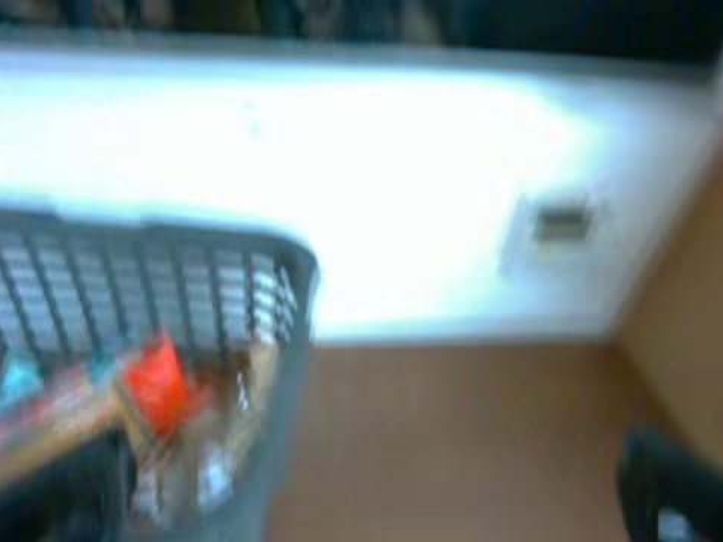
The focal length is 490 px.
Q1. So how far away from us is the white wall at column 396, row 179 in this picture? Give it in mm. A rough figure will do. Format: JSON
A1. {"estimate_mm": 603}

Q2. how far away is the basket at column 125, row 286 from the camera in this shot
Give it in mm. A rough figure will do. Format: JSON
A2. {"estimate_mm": 519}

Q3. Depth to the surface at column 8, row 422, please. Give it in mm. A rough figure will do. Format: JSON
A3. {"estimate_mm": 462}

